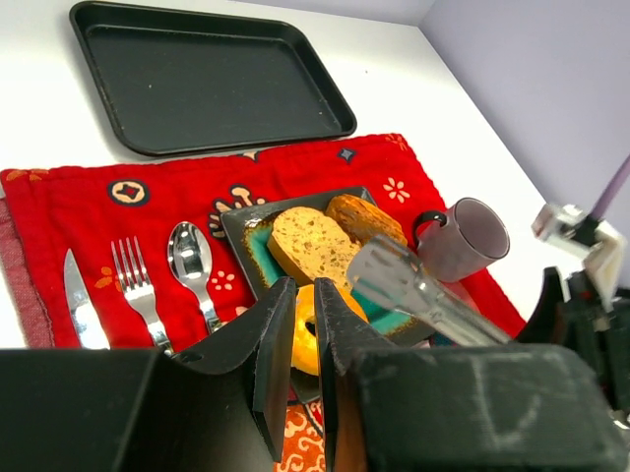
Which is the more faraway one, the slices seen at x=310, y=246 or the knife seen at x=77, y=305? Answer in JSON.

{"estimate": "slices"}

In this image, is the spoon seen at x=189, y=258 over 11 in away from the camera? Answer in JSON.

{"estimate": true}

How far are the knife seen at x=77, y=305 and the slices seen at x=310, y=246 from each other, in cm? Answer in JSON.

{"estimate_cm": 21.9}

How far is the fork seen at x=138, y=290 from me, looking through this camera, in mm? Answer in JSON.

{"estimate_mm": 340}

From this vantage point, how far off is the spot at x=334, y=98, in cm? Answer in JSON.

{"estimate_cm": 60.2}

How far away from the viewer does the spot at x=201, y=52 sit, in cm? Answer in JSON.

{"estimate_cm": 54.1}

